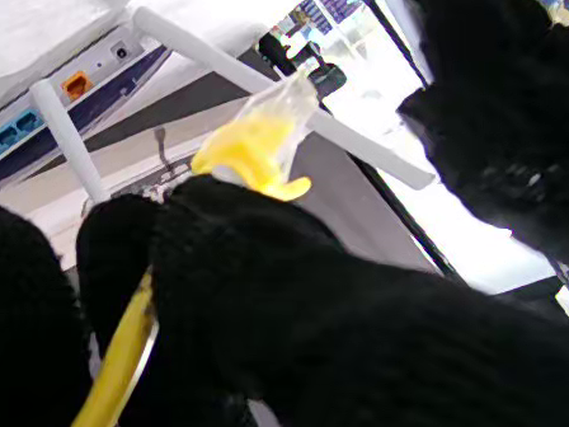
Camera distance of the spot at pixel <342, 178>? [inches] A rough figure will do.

43in

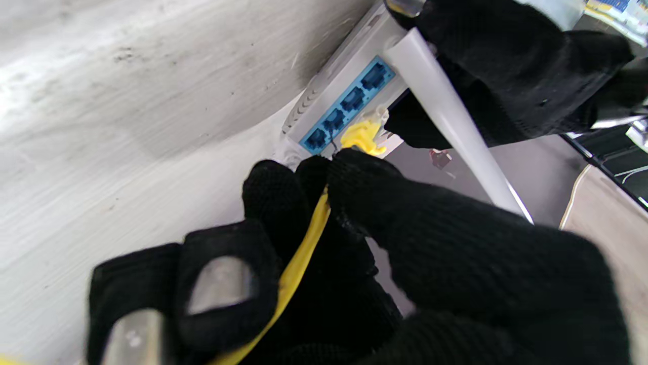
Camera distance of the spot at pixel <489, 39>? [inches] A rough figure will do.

4in

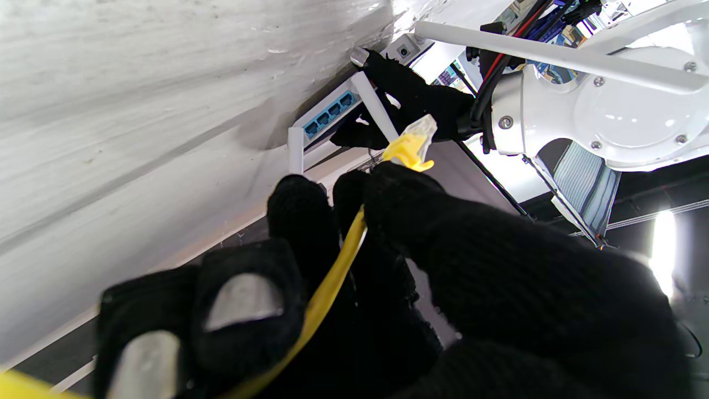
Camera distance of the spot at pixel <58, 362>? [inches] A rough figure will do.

15in

